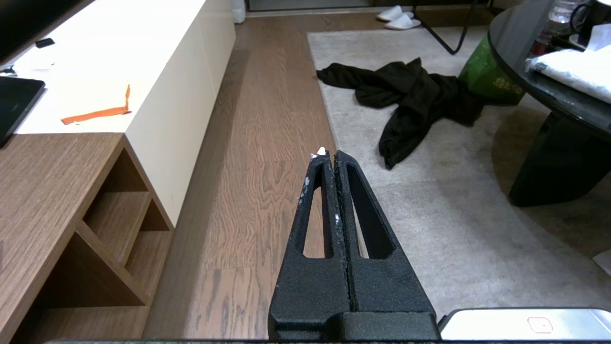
Operator: closer to camera: the surface at (242, 59) or the surface at (166, 97)? Answer in JSON.
Robot: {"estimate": "surface at (166, 97)"}
